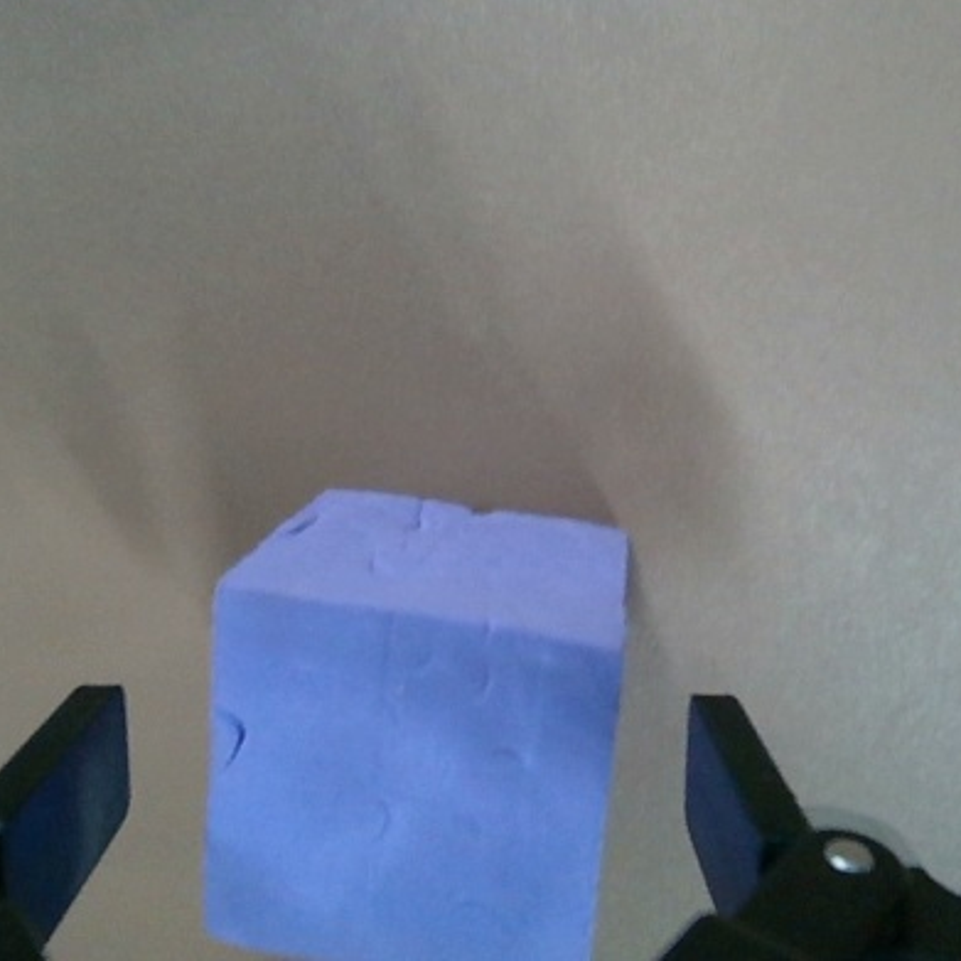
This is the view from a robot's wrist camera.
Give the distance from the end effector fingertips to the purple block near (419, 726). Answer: 34 mm.
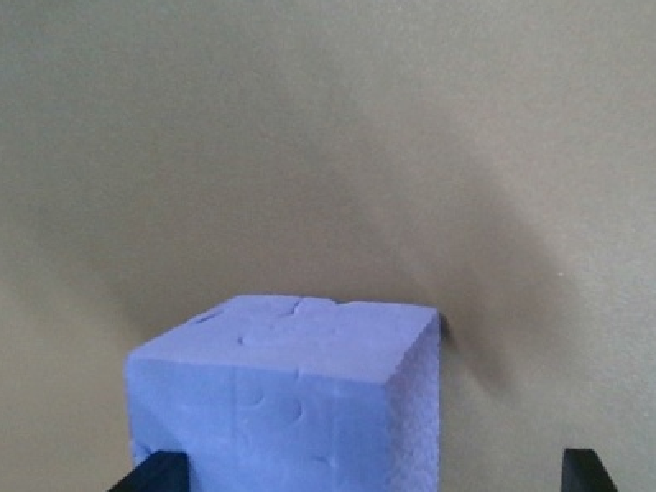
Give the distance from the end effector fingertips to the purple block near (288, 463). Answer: 35 mm.
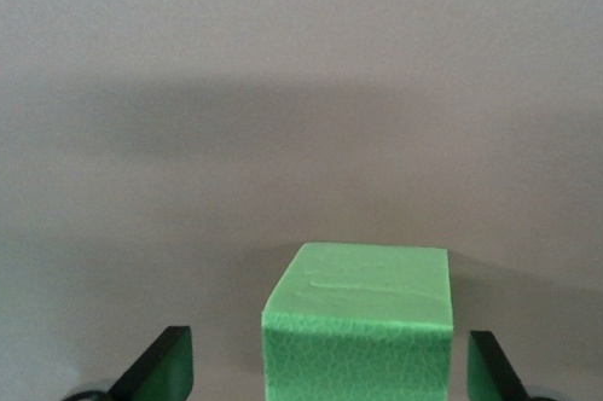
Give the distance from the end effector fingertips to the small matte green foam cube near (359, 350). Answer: 28 mm.
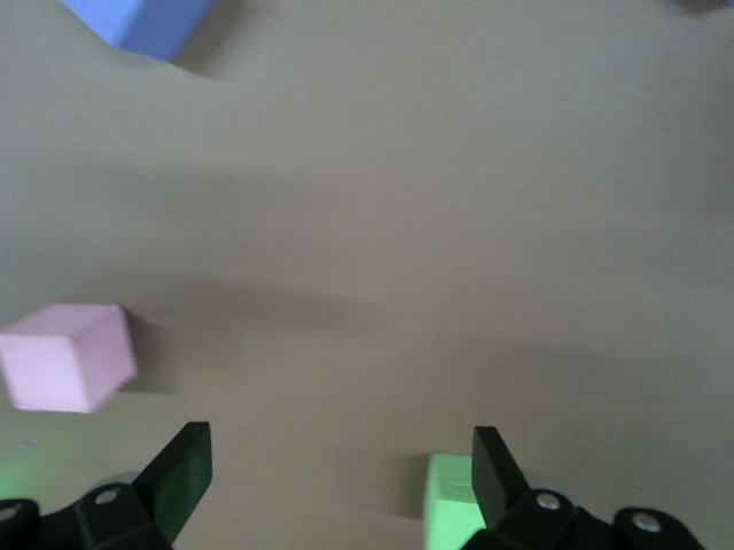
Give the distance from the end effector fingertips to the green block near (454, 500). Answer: 201 mm.
